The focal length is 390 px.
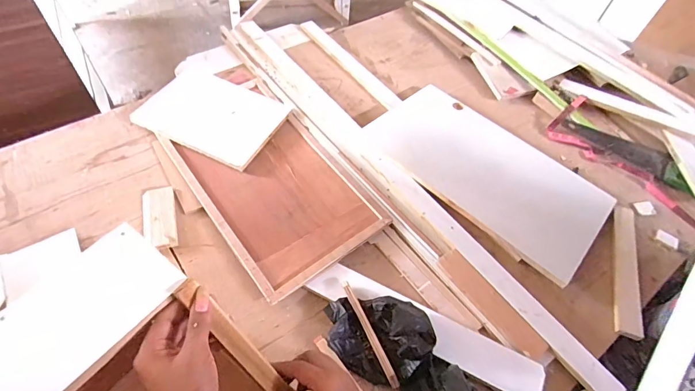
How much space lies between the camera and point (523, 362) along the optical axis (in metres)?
0.718

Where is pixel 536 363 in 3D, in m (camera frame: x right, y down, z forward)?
(0.344, 0.305, 0.715)

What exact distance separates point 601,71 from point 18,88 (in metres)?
1.856

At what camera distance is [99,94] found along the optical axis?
169.5 centimetres

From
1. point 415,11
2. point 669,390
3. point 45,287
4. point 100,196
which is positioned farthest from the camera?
point 415,11

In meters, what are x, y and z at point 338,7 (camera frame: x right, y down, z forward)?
(-0.053, -1.119, 2.343)

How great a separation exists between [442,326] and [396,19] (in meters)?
1.035

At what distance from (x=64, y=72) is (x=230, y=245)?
1053 mm

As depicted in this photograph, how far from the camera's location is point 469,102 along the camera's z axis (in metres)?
1.220

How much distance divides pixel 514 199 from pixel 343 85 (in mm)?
591

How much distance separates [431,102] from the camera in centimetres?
112.6

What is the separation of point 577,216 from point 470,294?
1.321 feet

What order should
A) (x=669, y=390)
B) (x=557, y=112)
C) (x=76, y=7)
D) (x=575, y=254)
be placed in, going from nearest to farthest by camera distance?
1. (x=669, y=390)
2. (x=575, y=254)
3. (x=557, y=112)
4. (x=76, y=7)

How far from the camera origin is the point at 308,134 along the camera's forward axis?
1037 mm

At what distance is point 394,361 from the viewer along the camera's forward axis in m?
0.718

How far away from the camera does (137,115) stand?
101.2 centimetres

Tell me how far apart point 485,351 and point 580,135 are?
0.670m

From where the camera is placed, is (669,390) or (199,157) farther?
(199,157)

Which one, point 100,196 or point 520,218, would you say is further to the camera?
point 520,218

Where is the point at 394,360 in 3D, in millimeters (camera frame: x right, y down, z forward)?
(86, 301, 719)

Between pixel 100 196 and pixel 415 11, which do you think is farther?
pixel 415 11

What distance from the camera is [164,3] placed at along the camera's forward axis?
2373 mm

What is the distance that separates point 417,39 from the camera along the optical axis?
1.320 metres
